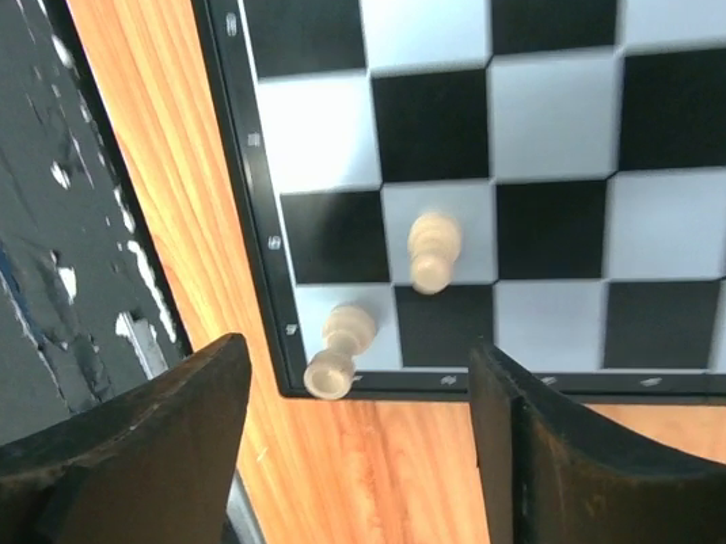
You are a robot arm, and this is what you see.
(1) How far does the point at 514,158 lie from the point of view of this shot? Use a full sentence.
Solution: From the viewpoint of this photo, the point at 514,158 is 15.8 centimeters away.
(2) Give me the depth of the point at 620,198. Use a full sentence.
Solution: Measured from the camera, the point at 620,198 is 15.7 centimeters away.
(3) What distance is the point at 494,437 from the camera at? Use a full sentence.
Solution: Along the camera's viewing axis, the point at 494,437 is 11.2 centimeters out.
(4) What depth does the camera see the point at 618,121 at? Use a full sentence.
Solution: Measured from the camera, the point at 618,121 is 14.8 centimeters away.
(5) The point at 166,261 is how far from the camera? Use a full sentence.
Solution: The estimated depth of the point at 166,261 from the camera is 21.6 centimeters.
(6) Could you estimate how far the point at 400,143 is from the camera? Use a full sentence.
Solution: The estimated depth of the point at 400,143 from the camera is 16.2 centimeters.
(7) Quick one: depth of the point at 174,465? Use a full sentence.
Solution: The point at 174,465 sits 9.7 centimeters from the camera.
